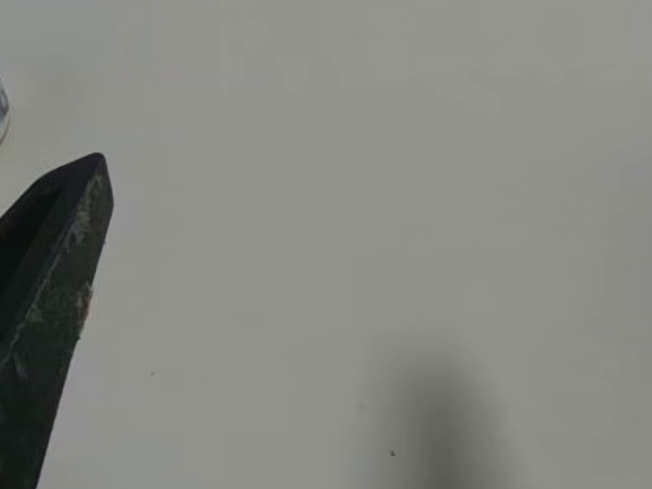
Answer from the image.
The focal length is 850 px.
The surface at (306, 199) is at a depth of 11.6in.
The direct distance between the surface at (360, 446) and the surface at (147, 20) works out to 8.7in.
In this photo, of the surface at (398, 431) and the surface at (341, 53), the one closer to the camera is the surface at (398, 431).
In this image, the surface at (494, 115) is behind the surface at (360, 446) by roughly 3.2in.
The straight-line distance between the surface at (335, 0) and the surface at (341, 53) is 1.5in.
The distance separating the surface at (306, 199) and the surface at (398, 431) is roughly 3.7in.
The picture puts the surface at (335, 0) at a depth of 14.5in.
